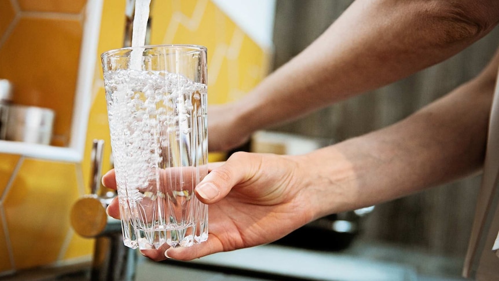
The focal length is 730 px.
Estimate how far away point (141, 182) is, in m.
0.54
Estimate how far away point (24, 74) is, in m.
0.78
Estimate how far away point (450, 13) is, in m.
0.62
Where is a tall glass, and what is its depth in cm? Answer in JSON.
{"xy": [158, 141], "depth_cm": 53.5}
